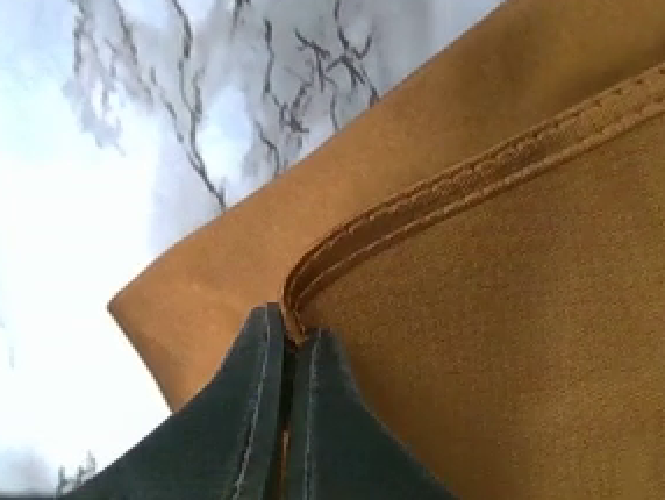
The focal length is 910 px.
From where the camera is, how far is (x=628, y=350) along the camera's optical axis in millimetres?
157

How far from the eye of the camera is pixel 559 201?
161 mm

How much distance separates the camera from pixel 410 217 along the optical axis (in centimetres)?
16.7

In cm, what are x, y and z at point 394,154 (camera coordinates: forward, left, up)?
(17.7, -1.2, 1.9)

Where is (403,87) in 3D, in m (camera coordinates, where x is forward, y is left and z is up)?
(0.180, -0.014, 0.032)

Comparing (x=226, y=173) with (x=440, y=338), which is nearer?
(x=440, y=338)

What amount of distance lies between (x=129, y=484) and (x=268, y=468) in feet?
0.044

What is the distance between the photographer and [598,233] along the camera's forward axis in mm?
158

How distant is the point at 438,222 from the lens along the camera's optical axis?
166 mm

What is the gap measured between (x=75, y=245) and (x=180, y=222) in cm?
2.9

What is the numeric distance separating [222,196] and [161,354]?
0.121 feet

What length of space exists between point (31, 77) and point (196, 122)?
47 mm

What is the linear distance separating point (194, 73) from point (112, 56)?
0.072 ft

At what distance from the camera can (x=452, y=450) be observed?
16.5cm

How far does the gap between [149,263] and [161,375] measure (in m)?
0.025

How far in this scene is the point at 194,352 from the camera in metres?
0.195

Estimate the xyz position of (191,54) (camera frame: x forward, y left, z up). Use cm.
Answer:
(20.3, 3.1, 4.4)

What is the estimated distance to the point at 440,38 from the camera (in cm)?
18.2

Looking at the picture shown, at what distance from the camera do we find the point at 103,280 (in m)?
0.212
